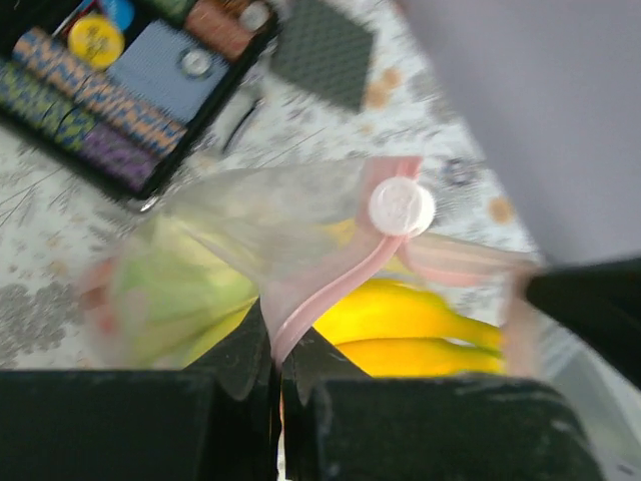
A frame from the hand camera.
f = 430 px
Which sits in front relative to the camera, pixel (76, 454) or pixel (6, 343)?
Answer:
pixel (76, 454)
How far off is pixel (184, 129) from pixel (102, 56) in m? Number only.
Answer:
0.114
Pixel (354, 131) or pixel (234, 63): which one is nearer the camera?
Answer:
pixel (234, 63)
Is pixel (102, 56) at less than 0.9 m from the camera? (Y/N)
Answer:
Y
